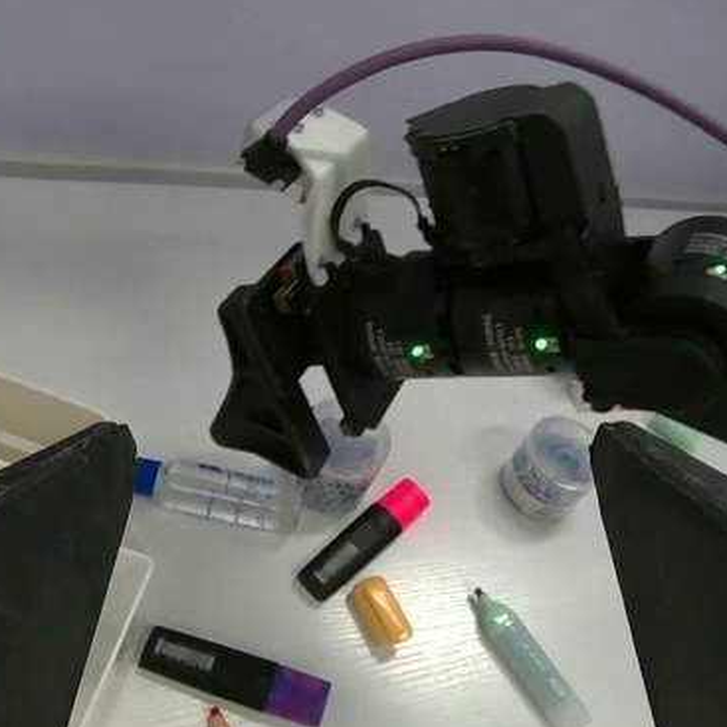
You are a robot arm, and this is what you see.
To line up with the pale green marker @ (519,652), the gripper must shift right.
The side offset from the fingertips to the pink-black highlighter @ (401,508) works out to 1.2 cm right.
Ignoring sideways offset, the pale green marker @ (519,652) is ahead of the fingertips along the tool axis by 7.5 cm.
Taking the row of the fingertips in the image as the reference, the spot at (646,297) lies above it.
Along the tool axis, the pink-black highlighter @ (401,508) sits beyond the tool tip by 15.9 cm.
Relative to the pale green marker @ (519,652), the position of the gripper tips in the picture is higher.
